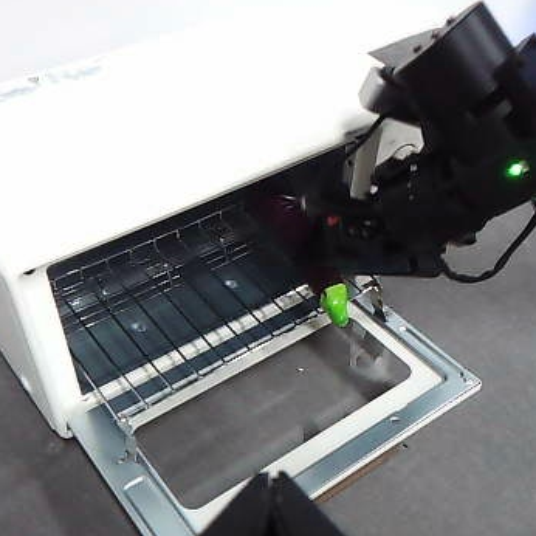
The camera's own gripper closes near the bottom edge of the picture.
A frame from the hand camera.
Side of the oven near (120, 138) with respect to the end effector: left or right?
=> left
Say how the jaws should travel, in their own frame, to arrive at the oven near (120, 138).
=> 10.8 cm left, 3.9 cm up, 41.7 cm forward
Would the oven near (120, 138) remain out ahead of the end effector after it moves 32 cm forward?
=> yes
